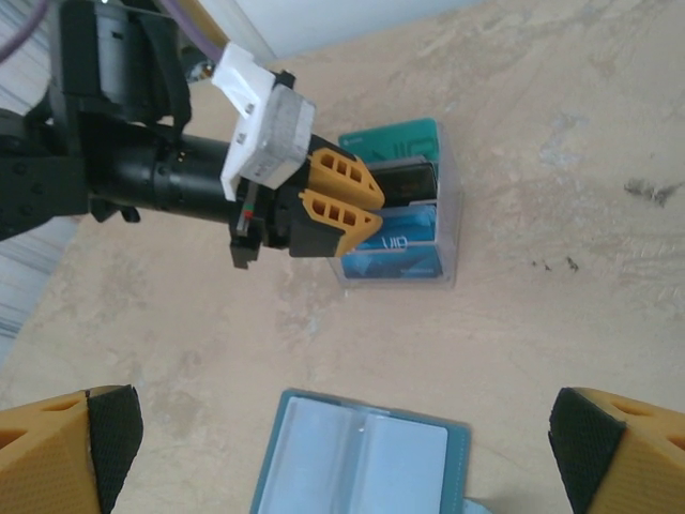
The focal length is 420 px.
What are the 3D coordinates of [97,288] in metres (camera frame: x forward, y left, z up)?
(0.595, 0.344, -0.049)

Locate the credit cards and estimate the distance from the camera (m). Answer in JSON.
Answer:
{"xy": [401, 244], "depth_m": 0.338}

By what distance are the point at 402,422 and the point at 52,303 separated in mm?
592

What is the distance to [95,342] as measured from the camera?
1.766ft

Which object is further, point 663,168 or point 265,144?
point 663,168

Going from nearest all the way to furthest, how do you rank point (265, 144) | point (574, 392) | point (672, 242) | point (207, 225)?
1. point (574, 392)
2. point (265, 144)
3. point (672, 242)
4. point (207, 225)

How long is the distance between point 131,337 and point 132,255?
136 millimetres

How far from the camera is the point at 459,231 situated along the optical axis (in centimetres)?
35.7

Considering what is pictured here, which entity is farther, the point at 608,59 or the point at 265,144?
the point at 608,59

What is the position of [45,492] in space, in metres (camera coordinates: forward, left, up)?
(0.068, 0.048, -0.039)

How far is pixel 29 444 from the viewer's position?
67 millimetres

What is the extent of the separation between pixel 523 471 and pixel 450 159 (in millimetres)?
234

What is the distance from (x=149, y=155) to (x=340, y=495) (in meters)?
0.26

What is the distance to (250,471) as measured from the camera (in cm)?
34.9

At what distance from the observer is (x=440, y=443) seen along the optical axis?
283 millimetres

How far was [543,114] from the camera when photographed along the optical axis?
0.37 metres

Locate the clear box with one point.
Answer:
(451, 220)

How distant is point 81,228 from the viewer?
705 mm

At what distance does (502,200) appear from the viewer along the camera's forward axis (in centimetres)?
35.1
